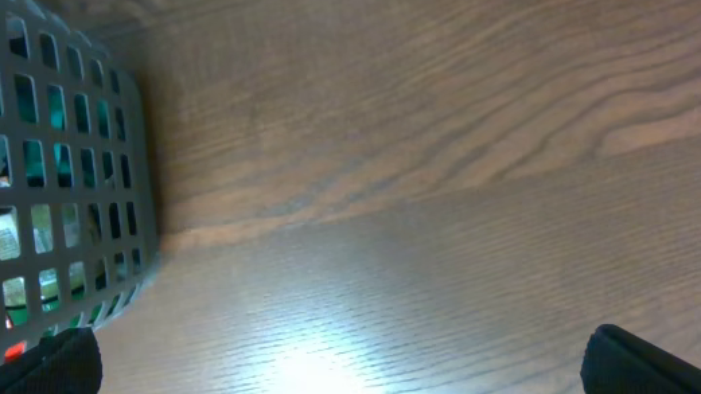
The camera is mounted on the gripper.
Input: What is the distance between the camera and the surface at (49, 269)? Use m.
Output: 0.24
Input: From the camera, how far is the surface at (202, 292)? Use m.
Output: 0.37
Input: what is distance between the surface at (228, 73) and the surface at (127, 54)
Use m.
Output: 0.09
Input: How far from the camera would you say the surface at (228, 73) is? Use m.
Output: 0.37
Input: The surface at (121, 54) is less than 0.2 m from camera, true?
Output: no
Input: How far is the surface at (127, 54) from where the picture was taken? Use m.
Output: 0.38
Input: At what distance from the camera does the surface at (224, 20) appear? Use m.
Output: 0.37
